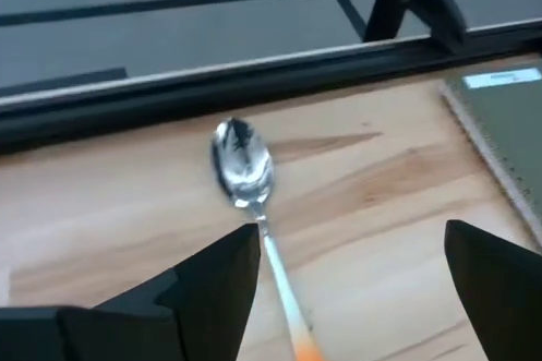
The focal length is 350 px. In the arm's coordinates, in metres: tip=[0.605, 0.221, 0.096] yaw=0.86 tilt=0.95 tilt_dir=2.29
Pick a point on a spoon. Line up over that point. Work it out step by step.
Spoon: at (253, 199)
Spot straight below the gripper: (308, 306)
Gap right in the image ≈ -0.033 m
Gap up in the image ≈ 0.056 m
Image right, in the arm's axes = (cos(yaw), sin(yaw)) = (cos(0.86), sin(0.86)) = (0.652, 0.758)
Image up, in the arm's axes = (-sin(yaw), cos(yaw)) = (-0.758, 0.652)
Move = gap right * image right + gap up * image up = -0.033 * (0.652, 0.758) + 0.056 * (-0.758, 0.652) = (-0.064, 0.011) m
New position = tip + move = (0.605, 0.221) + (-0.064, 0.011) = (0.541, 0.232) m
Length of the move = sqrt((-0.064)^2 + 0.011^2) = 0.065 m
Lined up before moving (within 0.02 m)? 0.065 >= 0.02, so no
